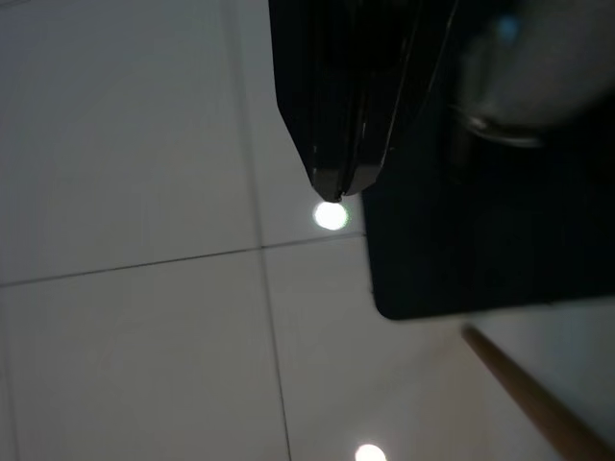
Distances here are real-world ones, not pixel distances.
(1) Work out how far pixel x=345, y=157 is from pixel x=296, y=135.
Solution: about 0.4 inches
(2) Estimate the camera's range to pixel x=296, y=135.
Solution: about 3.2 inches
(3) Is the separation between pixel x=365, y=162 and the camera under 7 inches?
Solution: yes
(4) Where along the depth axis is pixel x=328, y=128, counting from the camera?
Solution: about 2.9 inches
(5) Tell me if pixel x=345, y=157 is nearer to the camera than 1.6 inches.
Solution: no
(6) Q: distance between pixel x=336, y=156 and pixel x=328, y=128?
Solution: about 0.3 inches
